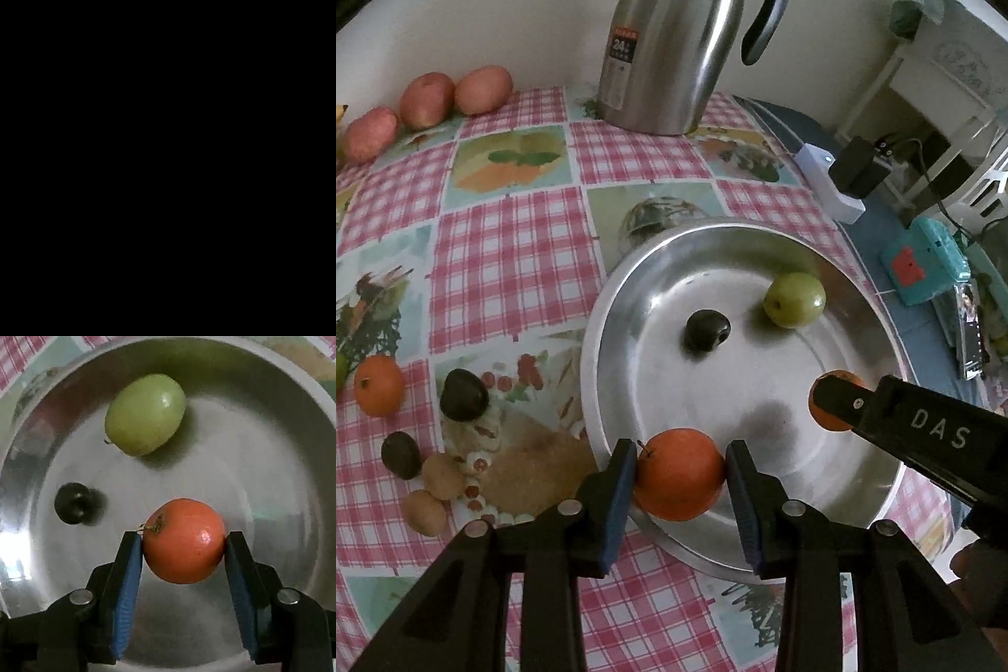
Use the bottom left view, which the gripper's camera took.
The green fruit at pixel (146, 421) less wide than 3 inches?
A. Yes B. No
A
